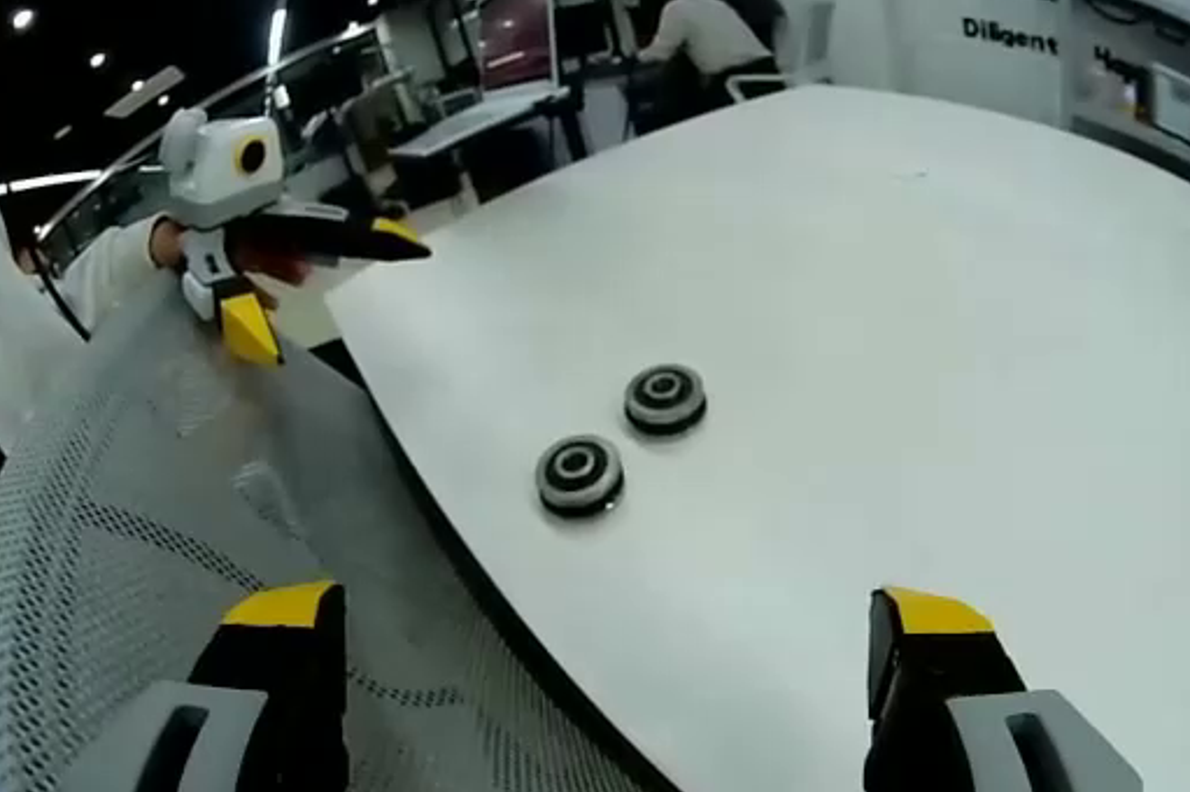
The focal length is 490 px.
**What's the minimum gripper opening that fits around the small metal wheel at x=581, y=474? Answer in cm. Answer in a sentence.**
That'd be about 4.1 cm.

**Tell me the distance from the camera to the small metal wheel at x=581, y=474. Answer in cm. Answer in a sentence.**
It's about 22.2 cm away.

